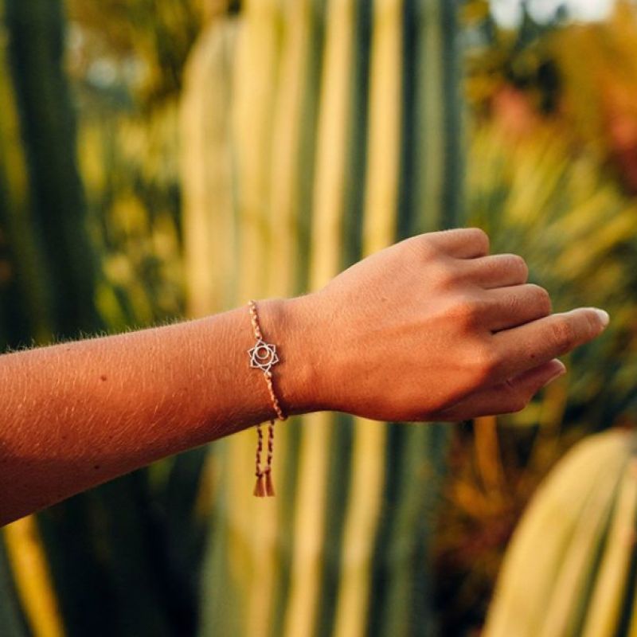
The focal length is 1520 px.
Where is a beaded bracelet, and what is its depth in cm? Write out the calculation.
Pixel: (263, 364)
Endpoints: (254, 302), (268, 494)
Apparent size = sqrt((268 - 254)^2 + (494 - 302)^2) = 193 px
True size ≈ 9.3 cm
Depth = focal length * true size / apparent size = 1520 * 9.3 / 193 = 73.2 cm
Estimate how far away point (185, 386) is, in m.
0.721
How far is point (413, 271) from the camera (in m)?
0.754
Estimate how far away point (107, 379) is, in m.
0.717
